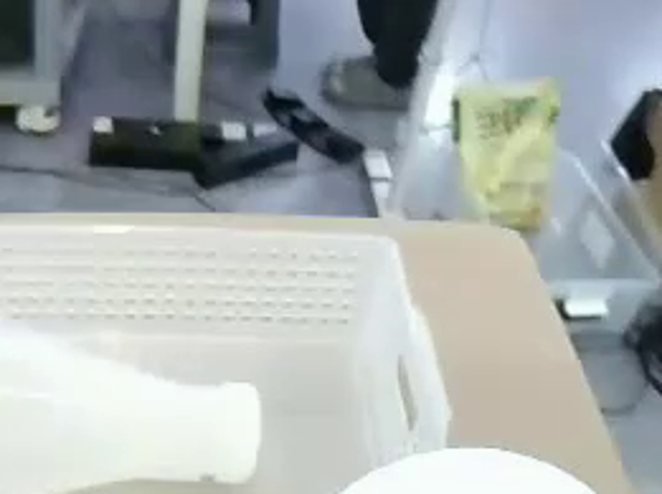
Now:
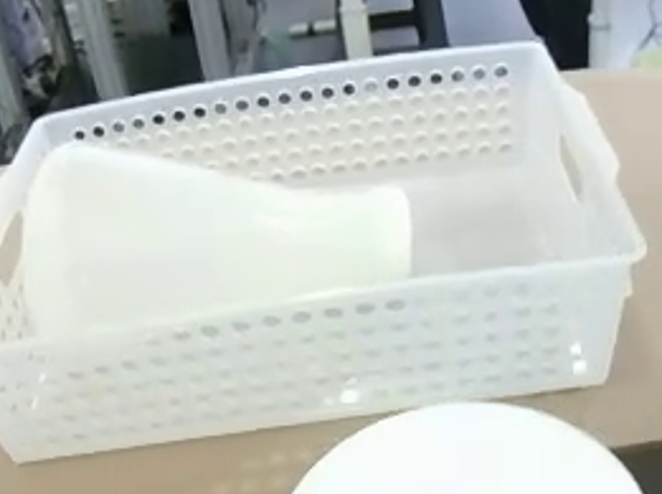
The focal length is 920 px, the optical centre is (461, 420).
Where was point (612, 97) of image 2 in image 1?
[444, 255]
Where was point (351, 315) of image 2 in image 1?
out of view
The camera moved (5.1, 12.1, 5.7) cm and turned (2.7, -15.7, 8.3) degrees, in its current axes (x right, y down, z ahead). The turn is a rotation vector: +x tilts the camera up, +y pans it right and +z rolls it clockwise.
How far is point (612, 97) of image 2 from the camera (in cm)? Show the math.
Same point in image 1: (444, 255)
Lens distortion: too large to triangulate
Depth by eye ≈ 59.8 cm
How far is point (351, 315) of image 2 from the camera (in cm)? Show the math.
Same point in image 1: out of view, so can't triangulate
Depth by eye ≈ 34.0 cm
